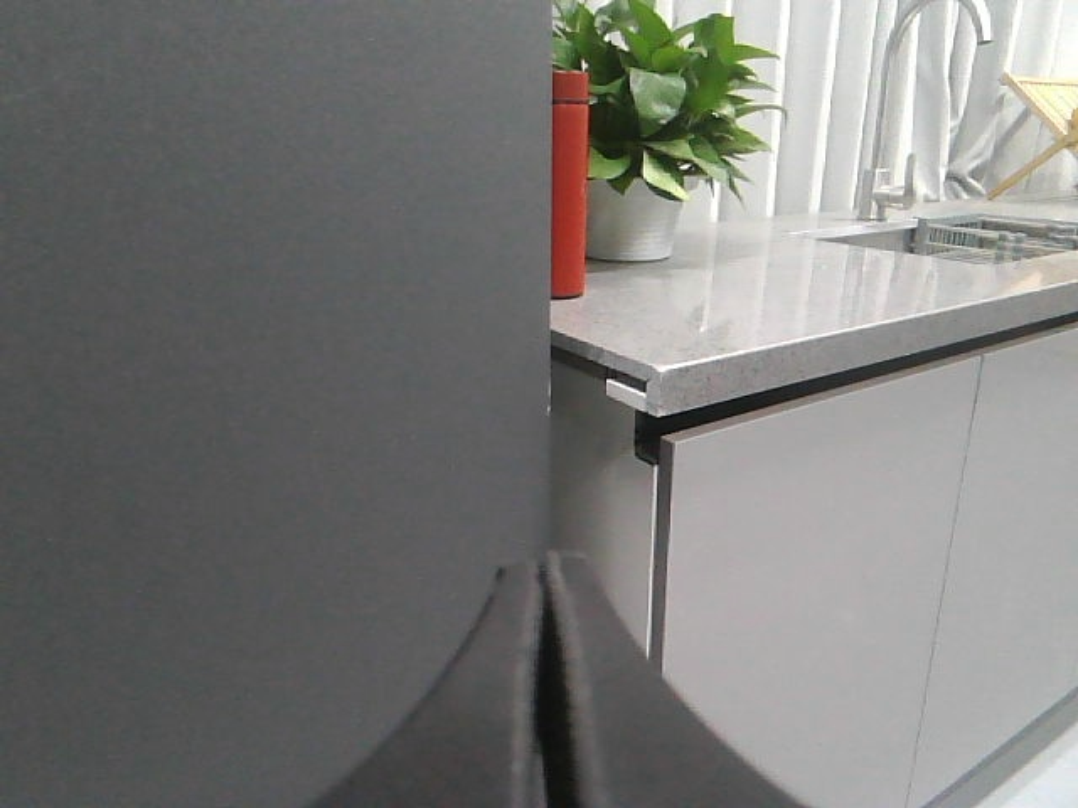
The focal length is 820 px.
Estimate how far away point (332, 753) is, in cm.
47.2
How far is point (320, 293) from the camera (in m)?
0.411
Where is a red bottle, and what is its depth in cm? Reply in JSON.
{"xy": [570, 83], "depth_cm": 82.1}
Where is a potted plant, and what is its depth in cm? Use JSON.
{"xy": [667, 88], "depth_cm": 99.0}
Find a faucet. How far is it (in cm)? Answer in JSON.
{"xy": [878, 194], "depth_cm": 162.9}
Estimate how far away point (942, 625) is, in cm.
105.9
